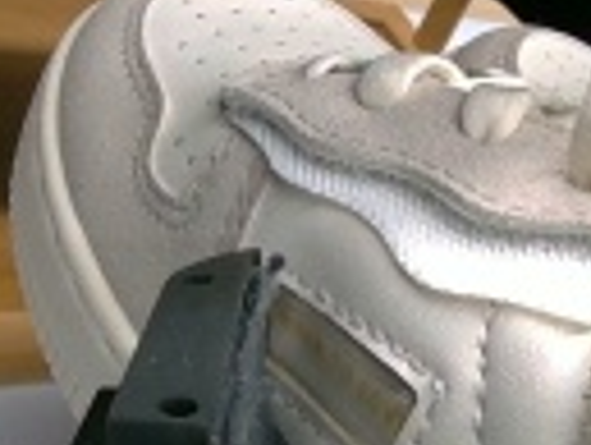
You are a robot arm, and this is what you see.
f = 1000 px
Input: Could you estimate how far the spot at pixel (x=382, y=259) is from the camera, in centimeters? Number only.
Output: 10.1
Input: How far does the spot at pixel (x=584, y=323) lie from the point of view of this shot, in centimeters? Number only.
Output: 9.3
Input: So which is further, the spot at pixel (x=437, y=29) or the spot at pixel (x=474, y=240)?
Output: spot at pixel (x=437, y=29)
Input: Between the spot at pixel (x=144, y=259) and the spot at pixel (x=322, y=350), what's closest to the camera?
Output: spot at pixel (x=322, y=350)
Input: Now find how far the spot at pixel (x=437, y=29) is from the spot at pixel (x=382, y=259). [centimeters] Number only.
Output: 43.5
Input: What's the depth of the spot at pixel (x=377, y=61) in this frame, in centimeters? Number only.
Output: 13.7
